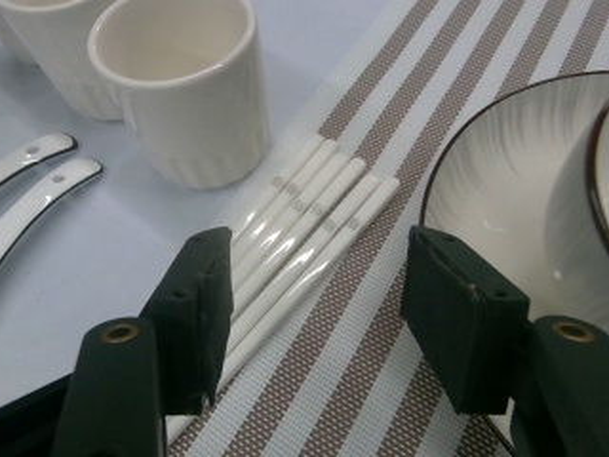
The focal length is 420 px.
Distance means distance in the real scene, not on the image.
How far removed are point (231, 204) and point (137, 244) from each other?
0.046 m

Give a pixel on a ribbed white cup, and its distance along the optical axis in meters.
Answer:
(181, 86), 0.137 meters

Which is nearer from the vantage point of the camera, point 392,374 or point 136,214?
point 392,374

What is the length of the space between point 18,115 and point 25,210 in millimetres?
80

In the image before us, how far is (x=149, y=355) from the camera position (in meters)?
0.060

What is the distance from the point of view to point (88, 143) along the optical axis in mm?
211

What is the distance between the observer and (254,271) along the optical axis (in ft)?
0.560

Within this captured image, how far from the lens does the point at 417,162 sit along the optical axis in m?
0.201

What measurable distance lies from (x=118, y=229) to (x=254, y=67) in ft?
0.315

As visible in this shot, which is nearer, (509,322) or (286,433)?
(509,322)

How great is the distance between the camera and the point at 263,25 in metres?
0.252

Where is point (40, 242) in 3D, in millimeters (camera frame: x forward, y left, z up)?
(184, 122, -7)

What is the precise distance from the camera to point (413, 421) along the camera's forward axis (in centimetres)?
14.9

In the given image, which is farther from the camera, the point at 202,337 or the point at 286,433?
the point at 286,433

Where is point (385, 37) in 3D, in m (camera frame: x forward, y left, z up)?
(0.243, -0.047, 0.112)

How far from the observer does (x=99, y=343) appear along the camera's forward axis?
0.062 metres

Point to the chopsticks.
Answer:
[316, 242]

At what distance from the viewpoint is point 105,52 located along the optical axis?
0.501 ft

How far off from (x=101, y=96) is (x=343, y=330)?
0.160m
